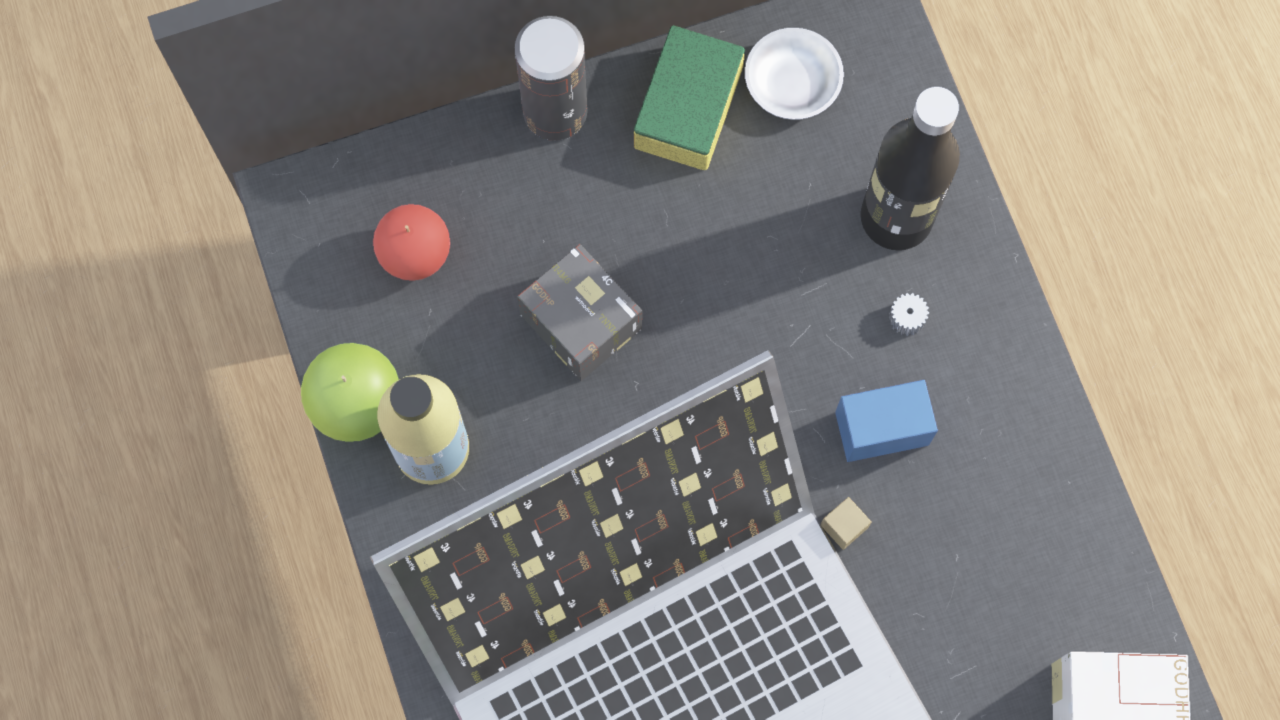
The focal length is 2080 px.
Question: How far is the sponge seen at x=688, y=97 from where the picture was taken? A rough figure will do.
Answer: 1.7 m

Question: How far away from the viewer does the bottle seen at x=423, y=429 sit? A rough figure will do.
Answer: 1.5 m

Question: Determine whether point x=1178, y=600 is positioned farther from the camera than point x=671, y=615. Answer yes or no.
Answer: yes

